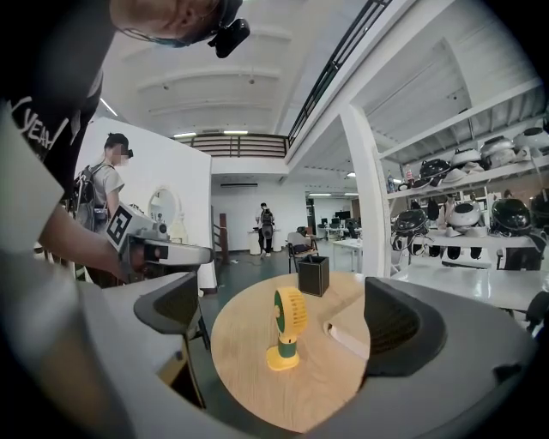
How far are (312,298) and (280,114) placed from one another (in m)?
5.456

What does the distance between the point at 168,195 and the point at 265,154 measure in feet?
9.331

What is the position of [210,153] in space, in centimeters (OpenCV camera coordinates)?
(-183.9, -177.9, 327.3)

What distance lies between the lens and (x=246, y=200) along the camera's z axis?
175.07 inches

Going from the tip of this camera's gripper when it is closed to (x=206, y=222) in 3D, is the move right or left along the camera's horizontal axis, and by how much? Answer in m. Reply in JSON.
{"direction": "left", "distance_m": 0.961}

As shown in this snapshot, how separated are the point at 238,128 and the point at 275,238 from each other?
5.717 m

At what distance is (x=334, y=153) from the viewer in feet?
9.380

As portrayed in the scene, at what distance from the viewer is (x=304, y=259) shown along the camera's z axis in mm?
474

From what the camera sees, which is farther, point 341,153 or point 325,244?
point 325,244

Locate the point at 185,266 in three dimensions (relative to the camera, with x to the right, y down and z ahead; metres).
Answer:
(-0.143, 0.080, 0.176)

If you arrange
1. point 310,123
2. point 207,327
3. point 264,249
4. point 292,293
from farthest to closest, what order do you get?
point 264,249, point 310,123, point 207,327, point 292,293

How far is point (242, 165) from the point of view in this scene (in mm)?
3331

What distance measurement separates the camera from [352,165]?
3444mm

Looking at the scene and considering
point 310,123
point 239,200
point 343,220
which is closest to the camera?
point 310,123

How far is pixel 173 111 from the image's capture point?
13.036 ft

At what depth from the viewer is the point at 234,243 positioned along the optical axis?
4.283m

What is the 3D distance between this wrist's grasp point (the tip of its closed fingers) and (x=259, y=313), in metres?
0.316

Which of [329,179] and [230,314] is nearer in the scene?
[230,314]

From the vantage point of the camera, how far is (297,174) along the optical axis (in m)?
3.951

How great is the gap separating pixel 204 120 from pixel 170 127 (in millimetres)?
1984

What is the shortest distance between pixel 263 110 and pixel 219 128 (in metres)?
2.450

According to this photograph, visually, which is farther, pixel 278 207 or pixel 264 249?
pixel 278 207

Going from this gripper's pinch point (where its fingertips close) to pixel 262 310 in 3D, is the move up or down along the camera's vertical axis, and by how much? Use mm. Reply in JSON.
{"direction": "down", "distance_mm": 229}

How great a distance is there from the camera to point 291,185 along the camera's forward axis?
479.6 centimetres

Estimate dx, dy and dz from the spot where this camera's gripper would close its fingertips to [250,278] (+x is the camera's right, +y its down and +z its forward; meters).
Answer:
(-0.460, 1.098, 2.147)

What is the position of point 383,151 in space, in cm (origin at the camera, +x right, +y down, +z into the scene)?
(251.1, -151.7, 232.7)

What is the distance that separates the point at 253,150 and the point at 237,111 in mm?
3293
